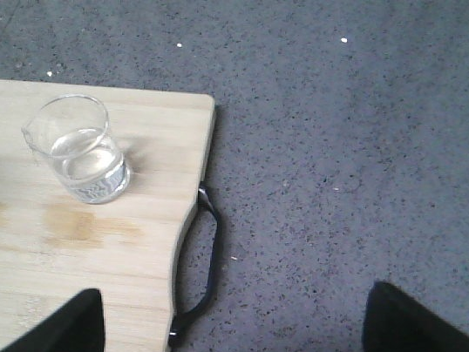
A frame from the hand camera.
**In the camera's image, would moving the black handle at [182, 320] straight to the left head it toward the cup at [55, 139]?**
yes

**If the gripper is at the image centre, which way, left or right, must it move in the image to get away from the wooden cutting board at [33, 246]?**
right

**Were this image turned on its side clockwise, would the cup at [55, 139] be shown above or below the black handle at [182, 320]?**
above

